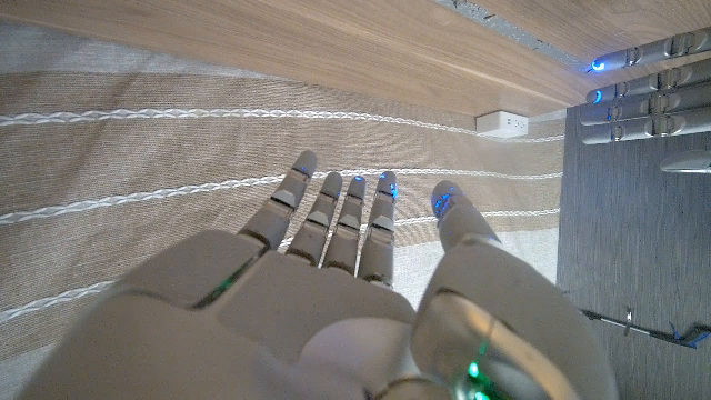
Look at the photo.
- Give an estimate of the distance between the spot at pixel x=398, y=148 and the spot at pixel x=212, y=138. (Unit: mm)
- I'd say 345 mm.
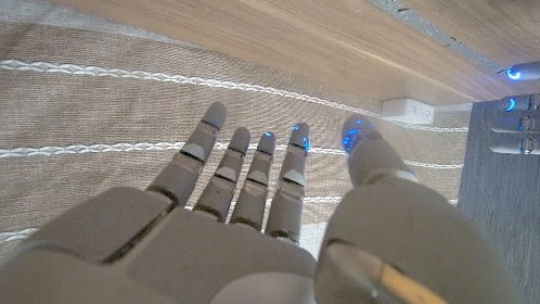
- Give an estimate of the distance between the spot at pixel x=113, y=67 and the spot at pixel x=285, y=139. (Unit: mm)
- I'd say 311 mm.
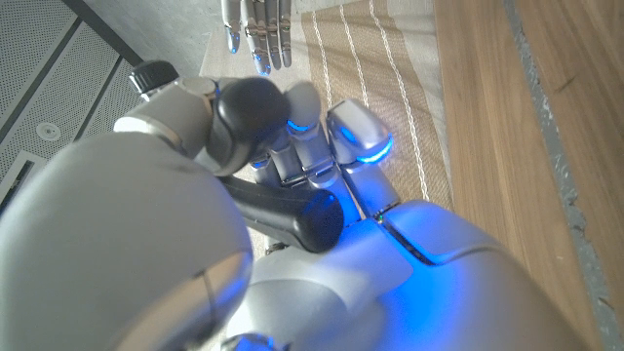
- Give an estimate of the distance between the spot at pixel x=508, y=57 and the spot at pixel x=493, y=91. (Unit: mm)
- I'd say 49 mm.
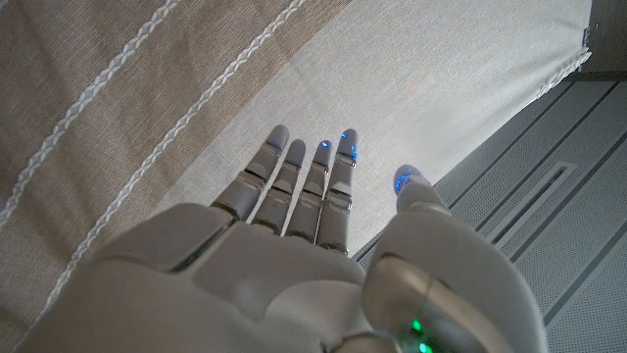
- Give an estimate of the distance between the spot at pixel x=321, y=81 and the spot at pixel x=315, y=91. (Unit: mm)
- I'd say 13 mm.
